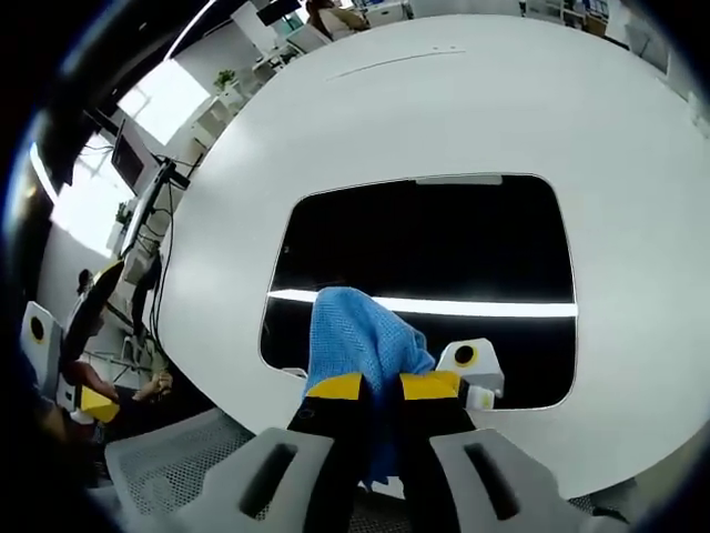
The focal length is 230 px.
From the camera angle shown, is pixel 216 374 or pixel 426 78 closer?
pixel 216 374

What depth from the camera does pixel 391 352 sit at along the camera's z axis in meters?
0.105

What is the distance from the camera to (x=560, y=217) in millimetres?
117

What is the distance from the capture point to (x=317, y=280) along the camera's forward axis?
175 millimetres

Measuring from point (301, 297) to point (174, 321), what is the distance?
27.2cm

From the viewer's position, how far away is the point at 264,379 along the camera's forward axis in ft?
0.549

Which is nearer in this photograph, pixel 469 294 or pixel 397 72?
pixel 469 294

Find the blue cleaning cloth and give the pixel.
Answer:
(362,344)

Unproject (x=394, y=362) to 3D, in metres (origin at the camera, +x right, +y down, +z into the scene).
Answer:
(0.013, 0.043, 0.104)

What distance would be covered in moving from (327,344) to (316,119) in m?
0.318

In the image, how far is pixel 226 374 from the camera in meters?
0.186

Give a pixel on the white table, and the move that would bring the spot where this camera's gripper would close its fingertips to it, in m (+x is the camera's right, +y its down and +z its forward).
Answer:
(333, 122), offset (-0.057, -0.254, 0.139)

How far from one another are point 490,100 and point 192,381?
0.488 metres

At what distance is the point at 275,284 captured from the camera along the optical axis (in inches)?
7.56

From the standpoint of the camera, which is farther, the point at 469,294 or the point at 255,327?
the point at 255,327

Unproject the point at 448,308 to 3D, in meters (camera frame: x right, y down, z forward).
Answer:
(0.048, 0.022, 0.130)

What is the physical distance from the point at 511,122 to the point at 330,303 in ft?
0.773

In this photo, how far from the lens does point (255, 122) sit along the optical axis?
0.413m

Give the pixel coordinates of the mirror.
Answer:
[444,250]

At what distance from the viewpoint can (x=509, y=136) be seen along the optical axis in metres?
0.160
